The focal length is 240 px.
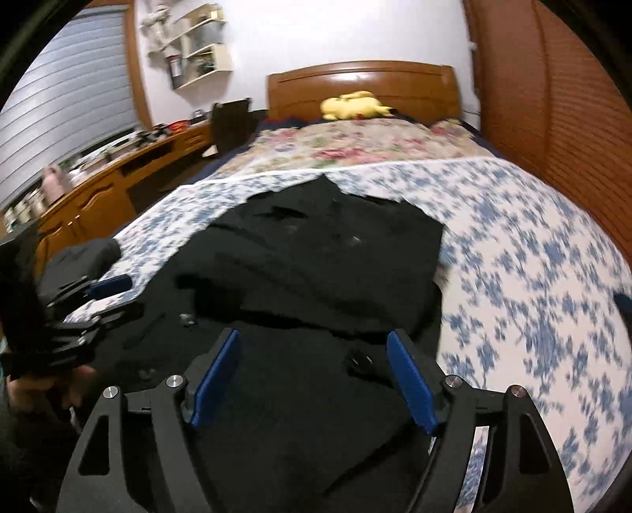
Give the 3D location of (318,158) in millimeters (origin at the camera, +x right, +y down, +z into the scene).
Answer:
(35, -400, 827)

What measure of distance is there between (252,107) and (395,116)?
44.96 inches

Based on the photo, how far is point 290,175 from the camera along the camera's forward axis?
0.692 meters

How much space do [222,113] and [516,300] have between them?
55.91 inches

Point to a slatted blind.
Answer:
[67,118]

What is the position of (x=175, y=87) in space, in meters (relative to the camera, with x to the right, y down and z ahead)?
(-1.128, -1.536, 1.419)

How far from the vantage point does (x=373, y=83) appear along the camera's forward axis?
1.293m

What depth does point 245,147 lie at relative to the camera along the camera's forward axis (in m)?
1.225

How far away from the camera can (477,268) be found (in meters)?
0.283

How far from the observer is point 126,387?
5.87 inches

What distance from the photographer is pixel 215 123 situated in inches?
43.06

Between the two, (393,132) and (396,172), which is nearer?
(396,172)

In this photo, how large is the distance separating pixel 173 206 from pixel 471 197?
819 millimetres

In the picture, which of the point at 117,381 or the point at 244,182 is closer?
the point at 117,381

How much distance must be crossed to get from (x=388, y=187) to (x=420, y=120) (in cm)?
127.7

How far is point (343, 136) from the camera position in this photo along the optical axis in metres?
1.110

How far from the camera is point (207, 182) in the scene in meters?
0.806

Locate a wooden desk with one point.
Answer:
[99, 190]

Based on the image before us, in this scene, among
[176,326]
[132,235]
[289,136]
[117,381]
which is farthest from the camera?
[289,136]
